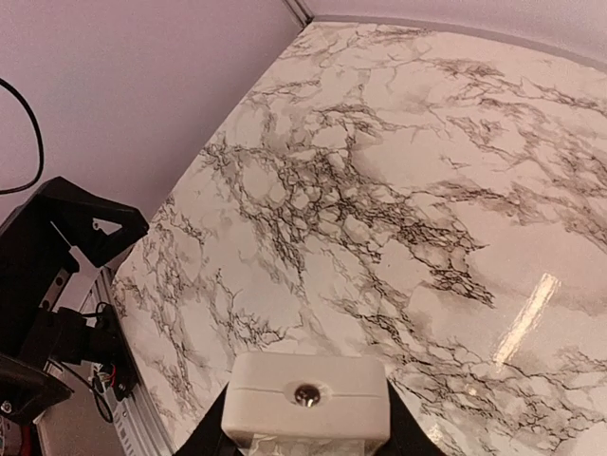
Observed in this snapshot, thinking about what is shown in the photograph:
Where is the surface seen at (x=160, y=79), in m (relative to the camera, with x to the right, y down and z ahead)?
(-0.260, -0.281, 0.549)

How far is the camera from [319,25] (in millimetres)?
586

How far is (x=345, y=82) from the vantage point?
461mm

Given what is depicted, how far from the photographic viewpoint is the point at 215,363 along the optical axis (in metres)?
0.377

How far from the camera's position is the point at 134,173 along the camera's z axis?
1.951 ft

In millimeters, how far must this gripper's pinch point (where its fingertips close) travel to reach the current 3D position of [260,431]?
40

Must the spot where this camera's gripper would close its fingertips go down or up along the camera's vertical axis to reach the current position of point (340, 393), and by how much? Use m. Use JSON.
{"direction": "up", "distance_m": 0.016}

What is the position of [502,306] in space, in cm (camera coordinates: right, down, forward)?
(17.8, 6.9, 23.8)

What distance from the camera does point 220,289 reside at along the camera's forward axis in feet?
1.390

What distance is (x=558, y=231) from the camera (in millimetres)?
231

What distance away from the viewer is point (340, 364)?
0.220ft

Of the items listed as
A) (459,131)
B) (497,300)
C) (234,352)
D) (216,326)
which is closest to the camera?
(497,300)

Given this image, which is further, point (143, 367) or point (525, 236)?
point (143, 367)

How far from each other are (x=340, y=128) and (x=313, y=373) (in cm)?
40.2

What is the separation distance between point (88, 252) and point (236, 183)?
1.076 feet

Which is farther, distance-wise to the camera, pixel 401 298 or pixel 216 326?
pixel 216 326

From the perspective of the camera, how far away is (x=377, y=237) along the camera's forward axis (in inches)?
13.13

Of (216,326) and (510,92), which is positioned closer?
(510,92)

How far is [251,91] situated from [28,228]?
52.1 cm

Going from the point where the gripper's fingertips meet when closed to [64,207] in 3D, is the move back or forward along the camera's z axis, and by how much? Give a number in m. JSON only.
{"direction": "forward", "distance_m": 0.066}

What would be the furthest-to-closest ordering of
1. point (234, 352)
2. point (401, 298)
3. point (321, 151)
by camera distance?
point (321, 151) > point (234, 352) > point (401, 298)

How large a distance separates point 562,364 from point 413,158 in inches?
10.29

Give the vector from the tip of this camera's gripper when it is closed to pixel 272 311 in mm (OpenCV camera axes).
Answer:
(-29, 46, 272)

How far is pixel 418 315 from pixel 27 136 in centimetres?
65.5

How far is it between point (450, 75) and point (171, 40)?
1.628 feet

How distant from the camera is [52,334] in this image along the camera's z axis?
15.3 cm

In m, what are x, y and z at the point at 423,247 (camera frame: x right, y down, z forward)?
(0.124, 0.021, 0.301)
